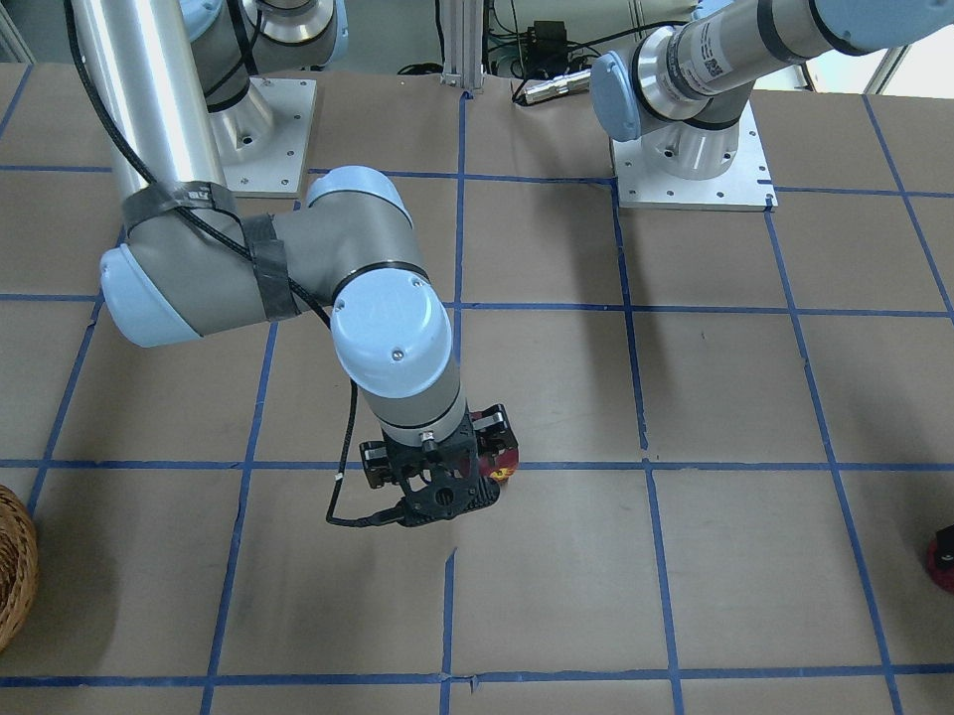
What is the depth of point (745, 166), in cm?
111.4
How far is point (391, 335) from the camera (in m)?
0.441
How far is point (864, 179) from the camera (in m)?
1.136
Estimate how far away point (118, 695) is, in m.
0.711
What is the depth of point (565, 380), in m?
0.920
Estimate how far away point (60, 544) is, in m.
0.783
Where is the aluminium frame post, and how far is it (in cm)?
(463, 19), 108.8 cm
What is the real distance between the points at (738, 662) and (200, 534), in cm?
62.1
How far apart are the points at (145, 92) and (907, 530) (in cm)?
90.7
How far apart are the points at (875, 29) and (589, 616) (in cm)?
62.7
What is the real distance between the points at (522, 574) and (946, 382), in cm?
64.0
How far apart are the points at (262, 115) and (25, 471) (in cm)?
59.5
